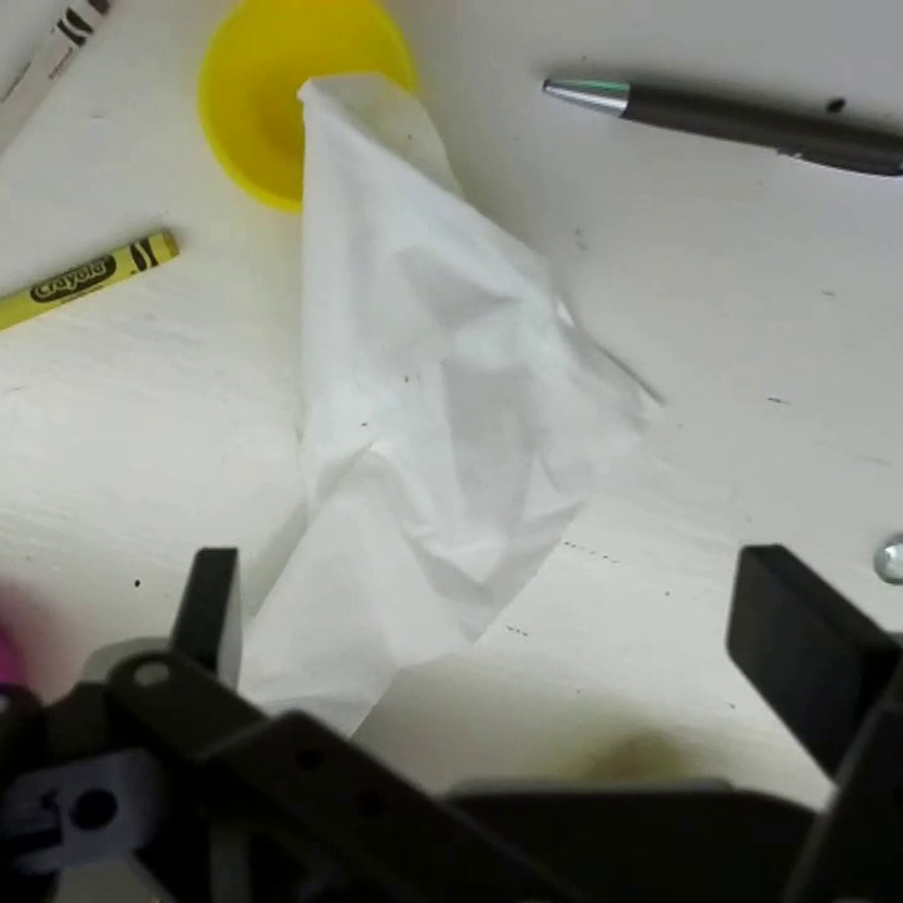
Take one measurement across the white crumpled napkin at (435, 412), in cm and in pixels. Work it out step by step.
Actual size ≈ 11.9 cm
Opposite edges: (302, 399), (641, 434)
Size in the image = √((641 - 302)² + (434 - 399)²) = 341 px
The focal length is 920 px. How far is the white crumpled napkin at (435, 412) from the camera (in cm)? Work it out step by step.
Depth = focal length × actual size / size in the image = 920 × 11.9 / 341 = 32.1 cm
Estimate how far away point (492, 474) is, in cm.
32.4
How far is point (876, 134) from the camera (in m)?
0.285
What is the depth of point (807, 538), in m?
0.336
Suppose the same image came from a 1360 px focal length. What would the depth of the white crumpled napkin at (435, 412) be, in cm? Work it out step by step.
Depth = focal length × actual size / size in the image = 1360 × 11.9 / 341 = 47.5 cm
